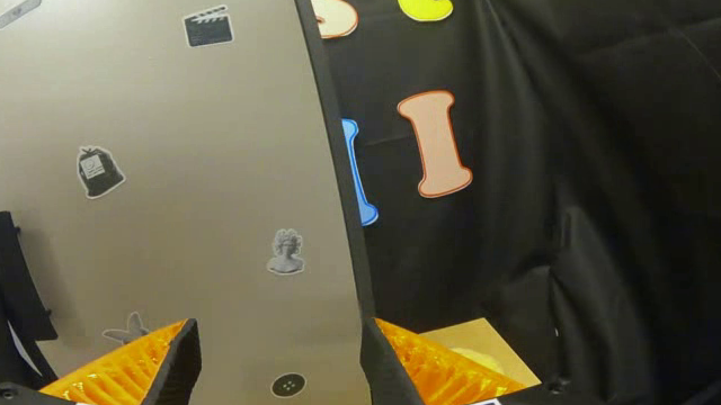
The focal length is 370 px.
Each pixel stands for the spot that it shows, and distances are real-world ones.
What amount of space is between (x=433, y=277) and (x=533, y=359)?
0.504 m

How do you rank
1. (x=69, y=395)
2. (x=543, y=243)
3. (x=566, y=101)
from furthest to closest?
(x=543, y=243)
(x=566, y=101)
(x=69, y=395)

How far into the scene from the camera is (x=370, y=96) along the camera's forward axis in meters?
0.854

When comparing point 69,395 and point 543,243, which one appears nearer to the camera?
point 69,395

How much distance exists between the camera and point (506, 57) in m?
0.883

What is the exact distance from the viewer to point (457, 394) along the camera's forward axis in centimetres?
9.2

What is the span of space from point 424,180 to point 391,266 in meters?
0.266

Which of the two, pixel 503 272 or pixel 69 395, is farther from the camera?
pixel 503 272

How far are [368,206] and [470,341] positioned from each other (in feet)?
1.563

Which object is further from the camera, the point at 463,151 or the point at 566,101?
the point at 463,151

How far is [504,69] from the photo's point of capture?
895mm

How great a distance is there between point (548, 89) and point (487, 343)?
714 millimetres

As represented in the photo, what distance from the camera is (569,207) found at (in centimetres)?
86.1

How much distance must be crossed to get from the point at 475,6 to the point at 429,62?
0.288 meters

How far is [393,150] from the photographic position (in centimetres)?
89.2

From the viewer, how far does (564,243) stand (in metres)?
0.879

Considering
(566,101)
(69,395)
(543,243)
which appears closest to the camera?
(69,395)

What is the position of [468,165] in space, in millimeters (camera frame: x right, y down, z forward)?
(301, -107, 963)

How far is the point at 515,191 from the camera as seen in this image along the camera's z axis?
94.9 cm

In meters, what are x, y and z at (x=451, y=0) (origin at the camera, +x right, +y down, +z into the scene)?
(0.305, -0.649, 0.884)

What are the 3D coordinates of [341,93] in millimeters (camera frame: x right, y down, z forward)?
(-37, -294, 830)

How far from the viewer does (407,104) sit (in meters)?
0.885

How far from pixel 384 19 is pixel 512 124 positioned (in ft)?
1.531
